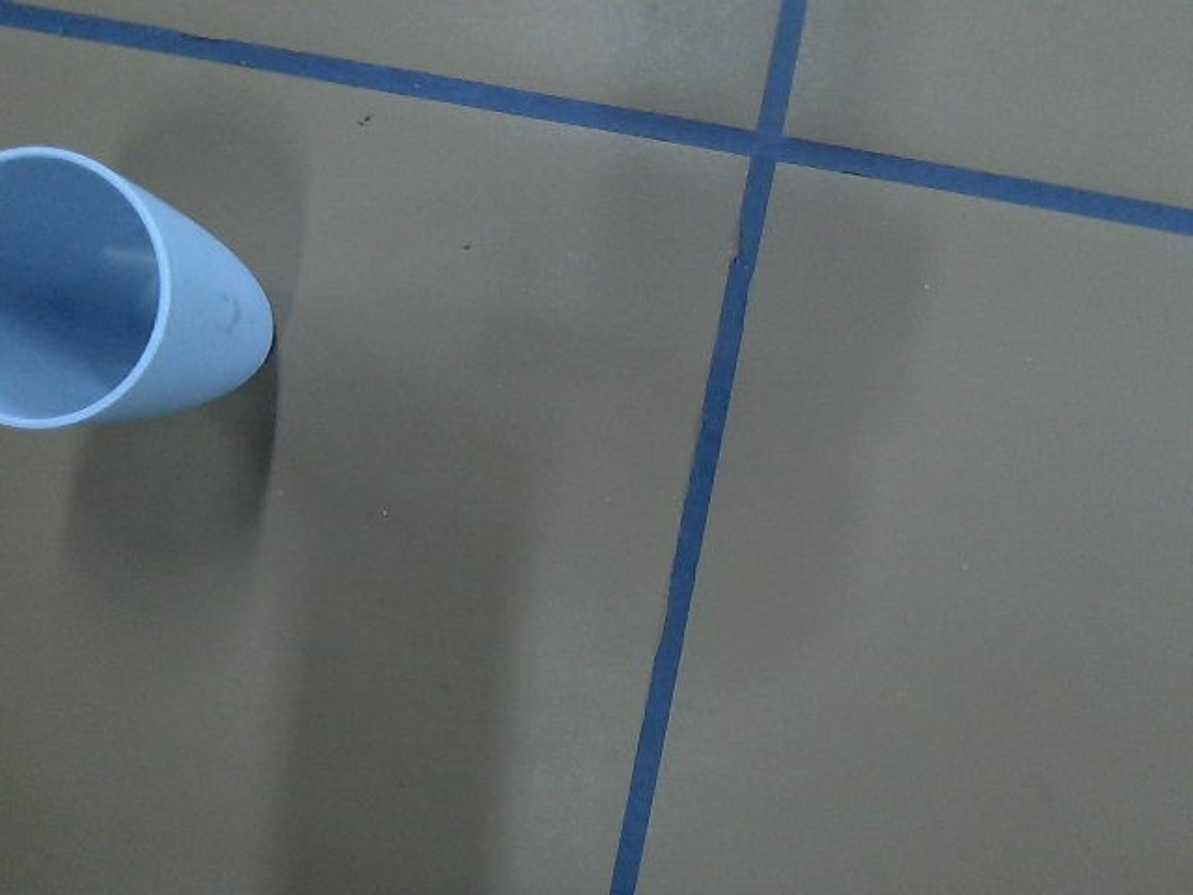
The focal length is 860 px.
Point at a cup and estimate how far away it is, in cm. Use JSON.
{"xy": [135, 317], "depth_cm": 32.7}
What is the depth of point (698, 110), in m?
0.339
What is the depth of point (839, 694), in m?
0.344
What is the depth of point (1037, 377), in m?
0.339
